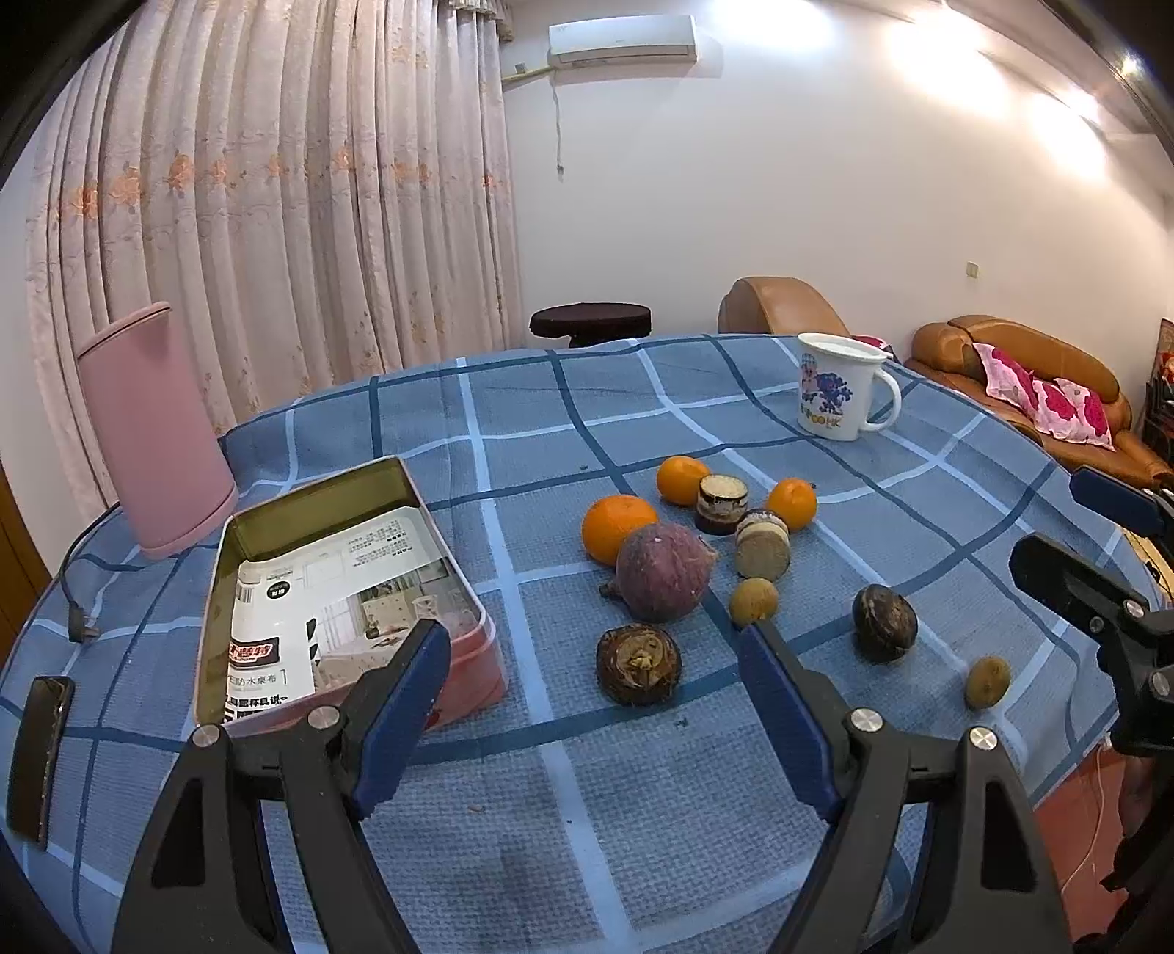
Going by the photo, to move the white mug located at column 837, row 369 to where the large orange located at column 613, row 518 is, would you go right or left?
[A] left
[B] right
A
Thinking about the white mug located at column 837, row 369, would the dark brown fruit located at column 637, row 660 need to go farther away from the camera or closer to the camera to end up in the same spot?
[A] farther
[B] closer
A
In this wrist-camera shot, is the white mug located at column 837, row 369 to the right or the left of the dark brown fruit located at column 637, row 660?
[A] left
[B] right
B
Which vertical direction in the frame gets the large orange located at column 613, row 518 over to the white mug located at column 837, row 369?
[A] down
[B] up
B
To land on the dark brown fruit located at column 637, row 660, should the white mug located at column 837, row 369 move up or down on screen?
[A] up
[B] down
B
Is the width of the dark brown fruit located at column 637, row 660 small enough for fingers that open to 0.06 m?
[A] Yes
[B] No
A
